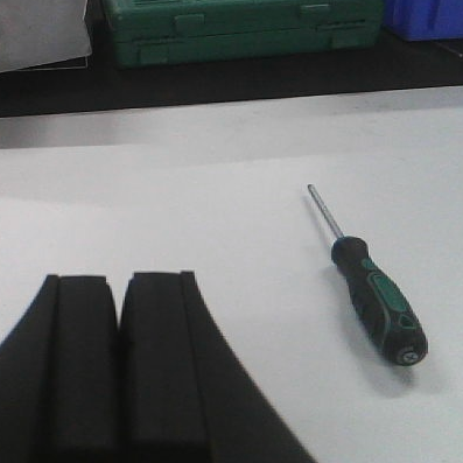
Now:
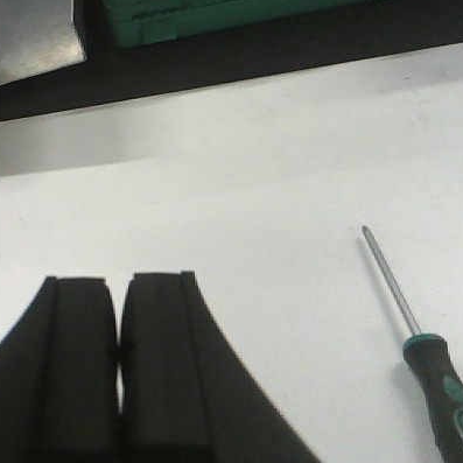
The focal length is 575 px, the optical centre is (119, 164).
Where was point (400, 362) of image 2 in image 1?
[329, 265]
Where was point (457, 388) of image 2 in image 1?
[372, 265]
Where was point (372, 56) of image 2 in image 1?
[329, 92]
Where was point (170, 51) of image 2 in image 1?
[162, 74]
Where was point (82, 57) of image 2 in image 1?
[89, 52]
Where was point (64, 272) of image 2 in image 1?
[56, 206]
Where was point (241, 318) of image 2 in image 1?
[202, 238]
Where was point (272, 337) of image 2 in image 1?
[226, 250]
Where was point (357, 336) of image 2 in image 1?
[296, 252]
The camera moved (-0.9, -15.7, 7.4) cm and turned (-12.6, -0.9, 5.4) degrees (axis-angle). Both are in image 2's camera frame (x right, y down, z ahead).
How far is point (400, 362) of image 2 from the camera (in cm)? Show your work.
Match in image 1: (329, 265)
Lens distortion: small
With the camera's turn undone = (329, 265) rotated by (12.6, 0.9, -5.4) degrees = (340, 117)
Parallax in y = 117 - 362 = -245 px
Pixels from centre = 117 - 164 = -47 px
Depth = (focal length · move down - pixels from centre · move ahead) / parallax = (575 · (-15.7) - (-47) · 7.4) / (-245) = (-9027.5 - (-347.8)) / (-245) = -8679.7 / (-245) = 35.4 cm
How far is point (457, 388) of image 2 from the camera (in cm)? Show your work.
Match in image 1: (372, 265)
Lens distortion: small
With the camera's turn undone = (372, 265) rotated by (12.6, 0.9, -5.4) degrees = (383, 113)
Parallax in y = 113 - 388 = -275 px
Pixels from centre = 113 - 164 = -51 px
Depth = (focal length · move down - pixels from centre · move ahead) / parallax = (575 · (-15.7) - (-51) · 7.4) / (-275) = (-9027.5 - (-377.4)) / (-275) = -8650.1 / (-275) = 31.5 cm
